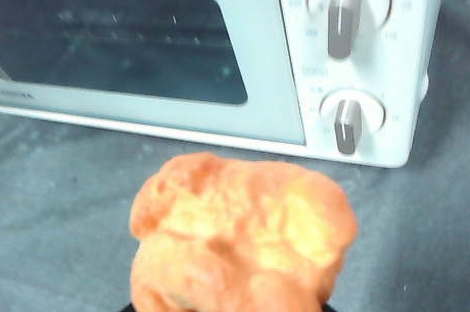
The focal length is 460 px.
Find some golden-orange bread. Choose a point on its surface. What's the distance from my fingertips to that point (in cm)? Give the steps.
Where the fingertips would meet: pixel (228, 303), depth ~ 12.3 cm
Golden-orange bread: pixel (237, 257), depth ~ 9.0 cm
Ahead = object depth - fingertip depth = 9.0 - 12.3 = -3.3 cm
Right of the fingertips ~ 0.2 cm
Down from the fingertips ~ -1.7 cm
Distance = sqrt(ahead**2 + right**2 + down**2) = sqrt((-3.3)**2 + 0.2**2 + (-1.7)**2) = 3.7 cm
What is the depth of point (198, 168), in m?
0.10
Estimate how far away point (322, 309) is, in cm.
10.4
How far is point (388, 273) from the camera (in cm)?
29.1
